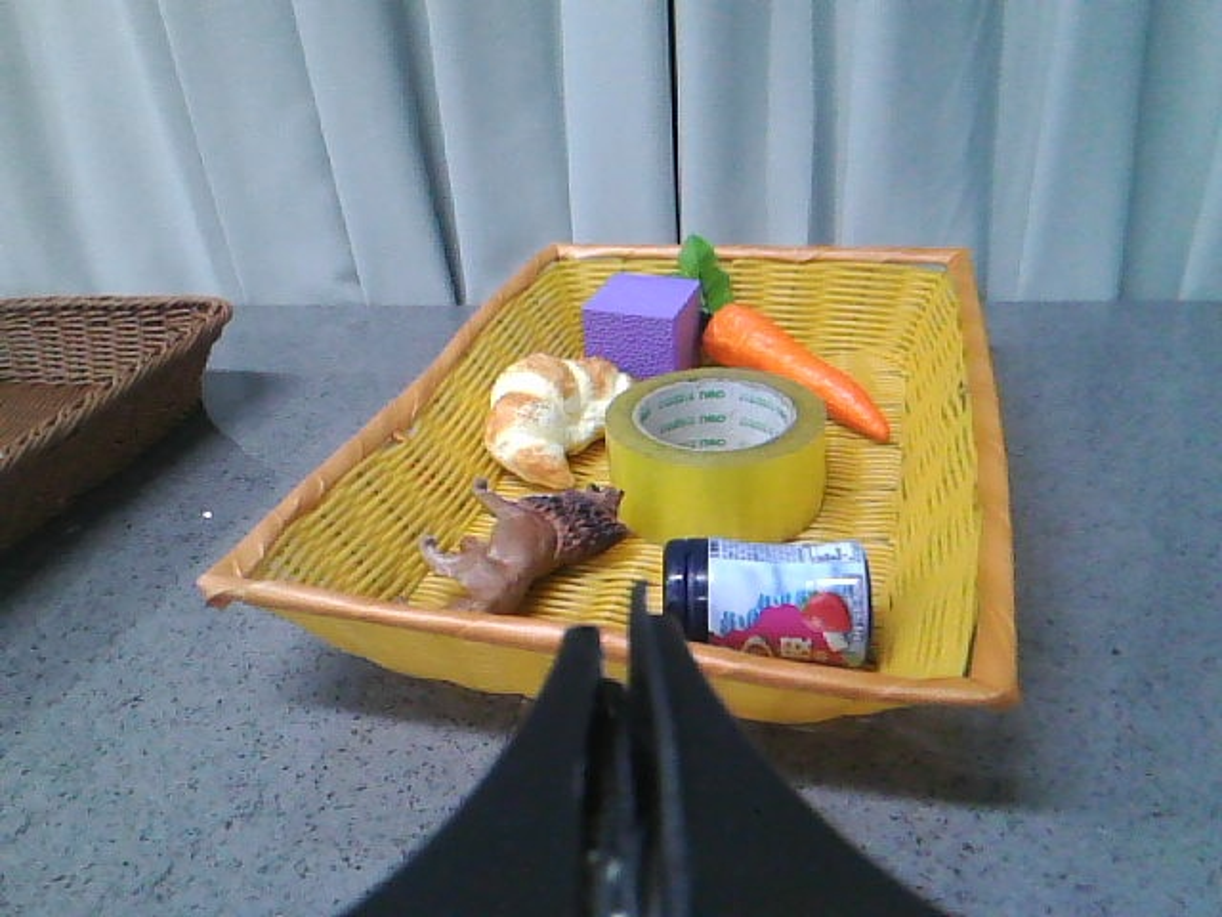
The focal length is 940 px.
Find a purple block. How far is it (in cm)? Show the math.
Pixel: (642, 319)
Edge pixels: (583, 326), (697, 326)
Span in the image = 697 - 583 = 114 px
Actual span: about 7.1 cm
Depth = focal length * actual span / span in the image = 940 * 7.1 / 114 = 58.5 cm
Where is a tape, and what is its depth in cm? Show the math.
Pixel: (694, 469)
Edge pixels: (608, 457), (824, 451)
Span in the image = sqrt((824 - 608)^2 + (457 - 451)^2) = 216 px
Actual span: about 10.3 cm
Depth = focal length * actual span / span in the image = 940 * 10.3 / 216 = 44.8 cm
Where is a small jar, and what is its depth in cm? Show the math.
Pixel: (791, 600)
Edge pixels: (662, 600), (869, 604)
Span in the image = sqrt((869 - 662)^2 + (604 - 600)^2) = 207 px
Actual span: about 7.7 cm
Depth = focal length * actual span / span in the image = 940 * 7.7 / 207 = 35.0 cm
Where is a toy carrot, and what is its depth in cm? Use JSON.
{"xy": [745, 339], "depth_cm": 57.6}
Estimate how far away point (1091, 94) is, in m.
0.652
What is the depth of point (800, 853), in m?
0.067
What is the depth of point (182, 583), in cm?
47.1
